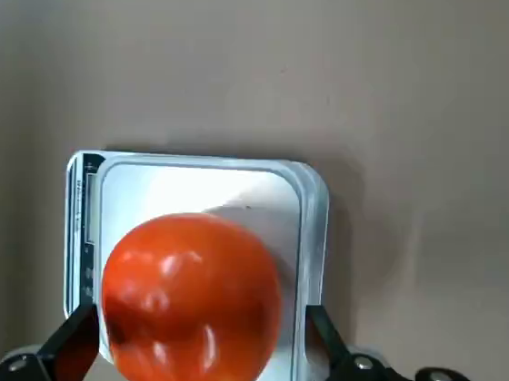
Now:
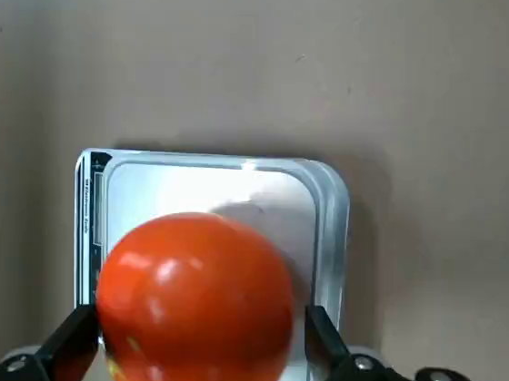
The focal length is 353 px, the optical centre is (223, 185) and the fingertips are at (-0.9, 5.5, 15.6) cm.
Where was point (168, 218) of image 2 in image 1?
[167, 218]
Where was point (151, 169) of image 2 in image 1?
[144, 169]
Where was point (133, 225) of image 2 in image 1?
[132, 224]
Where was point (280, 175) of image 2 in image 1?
[266, 175]
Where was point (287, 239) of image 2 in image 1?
[273, 233]
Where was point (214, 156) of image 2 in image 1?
[205, 157]
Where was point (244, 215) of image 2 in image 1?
[233, 213]
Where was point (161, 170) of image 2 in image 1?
[154, 171]
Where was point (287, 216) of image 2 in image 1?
[273, 213]
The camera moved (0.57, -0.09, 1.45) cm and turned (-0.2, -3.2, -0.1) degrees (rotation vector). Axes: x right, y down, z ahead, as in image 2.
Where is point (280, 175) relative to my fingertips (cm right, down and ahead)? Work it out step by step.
Match in image 1: (266, 175)
Lens distortion: small
Corrected for the turn = (266, 175) rotated by (0.2, 3.2, 0.1) degrees = (286, 174)
Shift in x = 286 - 280 = 6 px, too small to triangulate
Depth by eye ≈ 16.4 cm
Right of the camera = (x - centre x) * depth / focal length = (280 - 223) * 16.4 / 353 = 2.6 cm
Down from the camera = (y - centre y) * depth / focal length = (175 - 185) * 16.4 / 353 = -0.5 cm
Offset = (right, down, depth) - fingertips = (2.6, -0.5, 16.4) - (-0.9, 5.5, 15.6) = (3.5, -6.0, 0.8) cm
Between the fingers? no
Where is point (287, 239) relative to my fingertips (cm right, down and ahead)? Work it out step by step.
Match in image 1: (273, 233)
Lens distortion: small
Corrected for the turn = (273, 233) rotated by (0.2, 3.2, 0.1) degrees = (293, 232)
Shift in y = 232 - 239 = -7 px, too small to triangulate
Depth by eye ≈ 16.5 cm
Right of the camera = (x - centre x) * depth / focal length = (287 - 223) * 16.5 / 353 = 3.0 cm
Down from the camera = (y - centre y) * depth / focal length = (239 - 185) * 16.5 / 353 = 2.5 cm
Offset = (right, down, depth) - fingertips = (3.0, 2.5, 16.5) - (-0.9, 5.5, 15.6) = (3.9, -3.0, 0.9) cm
Between the fingers? no
